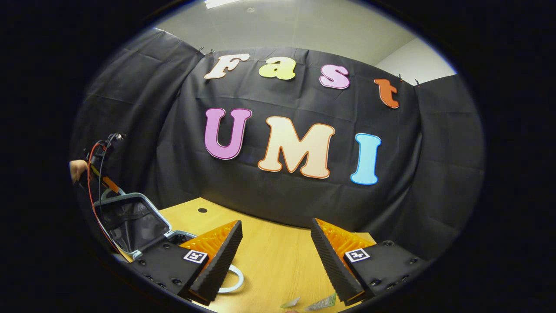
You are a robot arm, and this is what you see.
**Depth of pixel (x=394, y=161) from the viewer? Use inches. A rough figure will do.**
25 in.

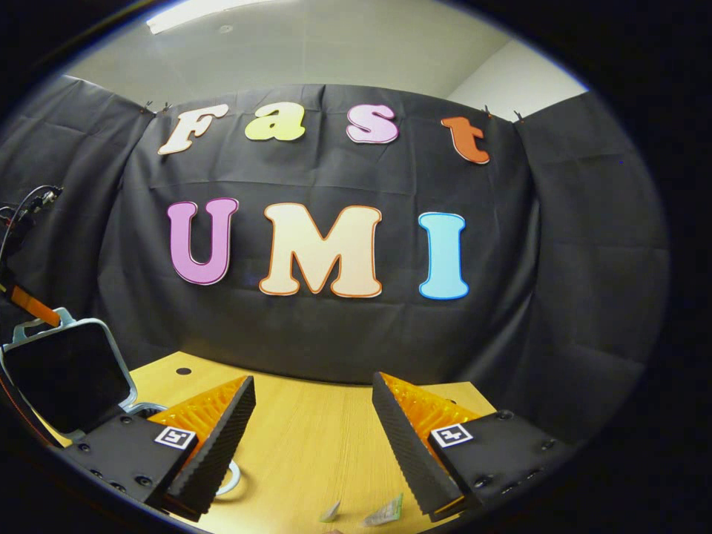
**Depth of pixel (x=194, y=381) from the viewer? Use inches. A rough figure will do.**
20 in.

